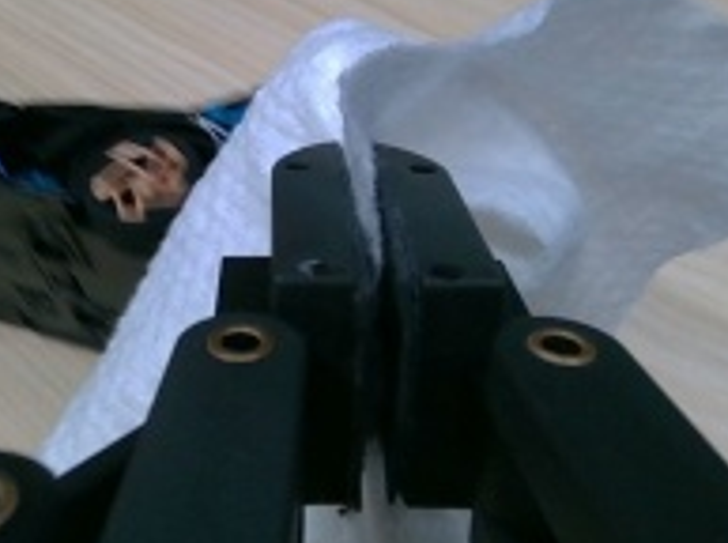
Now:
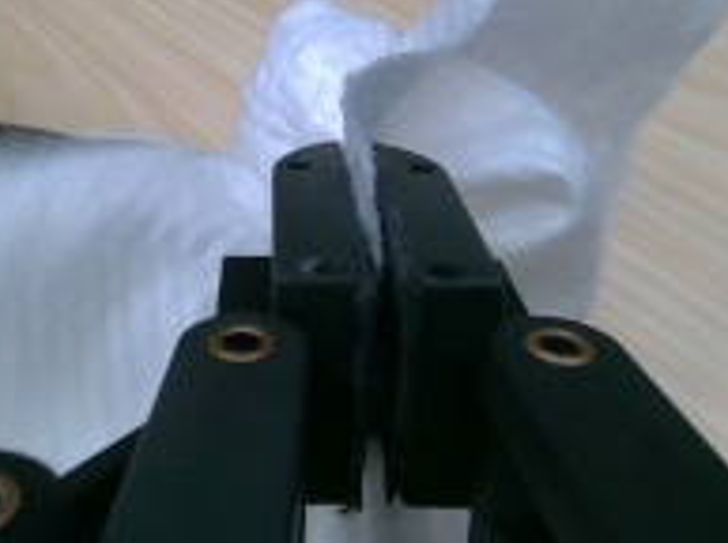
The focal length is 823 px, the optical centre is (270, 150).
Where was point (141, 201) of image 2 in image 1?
hidden
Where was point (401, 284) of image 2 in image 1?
on the gripper
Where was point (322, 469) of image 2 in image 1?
on the gripper
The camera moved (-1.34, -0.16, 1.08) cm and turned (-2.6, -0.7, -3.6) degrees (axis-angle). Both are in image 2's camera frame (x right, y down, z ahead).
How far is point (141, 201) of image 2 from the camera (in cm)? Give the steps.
Same point in image 1: hidden, so can't triangulate
Depth by eye ≈ 19.0 cm
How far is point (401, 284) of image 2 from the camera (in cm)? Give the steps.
Same point in image 1: it moves with the camera, so can't triangulate
Depth by eye ≈ 7.8 cm
